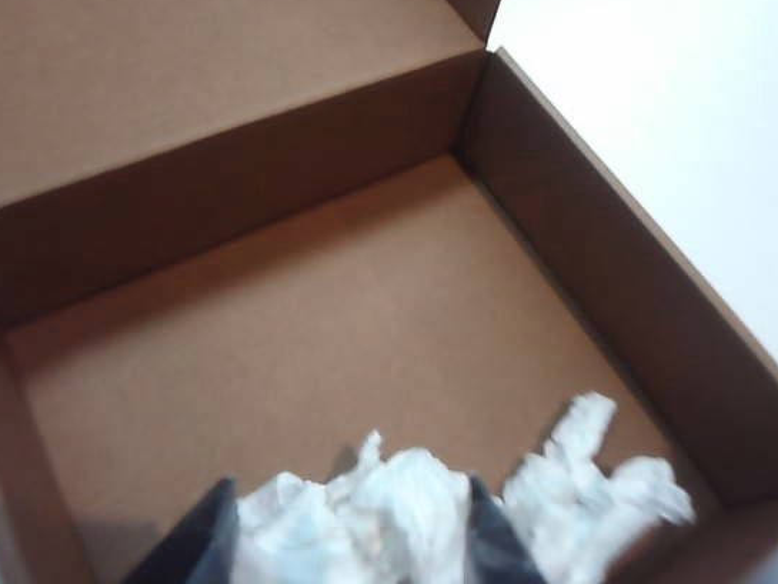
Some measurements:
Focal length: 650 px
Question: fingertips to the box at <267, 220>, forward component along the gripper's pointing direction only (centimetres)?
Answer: 16.5

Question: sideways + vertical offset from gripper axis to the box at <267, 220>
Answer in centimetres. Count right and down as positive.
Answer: (-5.1, 3.8)

